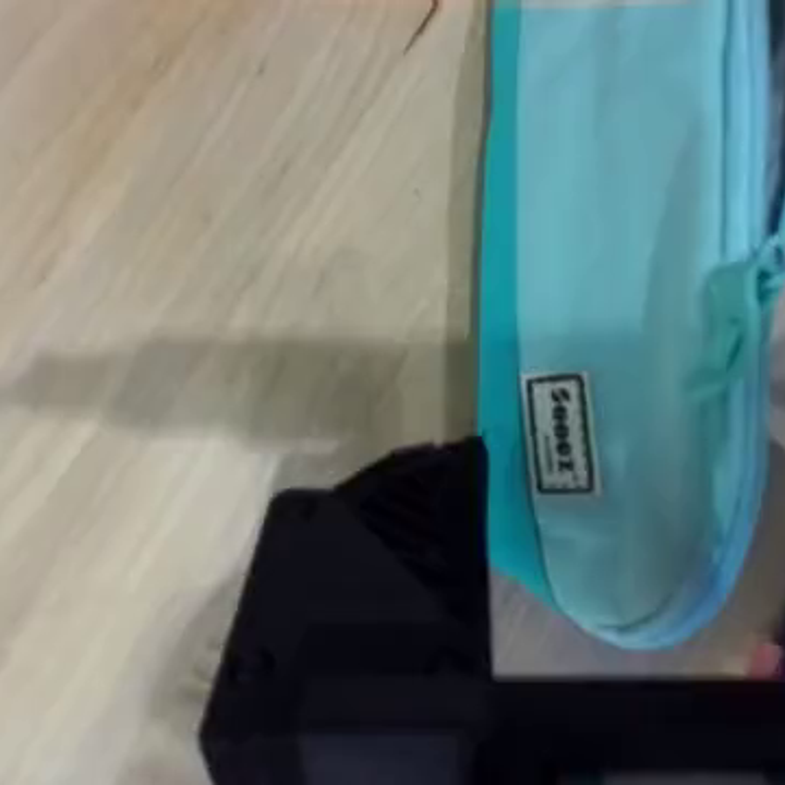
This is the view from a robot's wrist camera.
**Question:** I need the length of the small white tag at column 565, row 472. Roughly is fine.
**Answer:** approx. 34 mm

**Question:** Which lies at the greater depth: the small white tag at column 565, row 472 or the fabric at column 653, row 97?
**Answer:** the small white tag

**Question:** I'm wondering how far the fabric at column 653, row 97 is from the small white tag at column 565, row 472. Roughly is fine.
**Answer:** approx. 98 mm

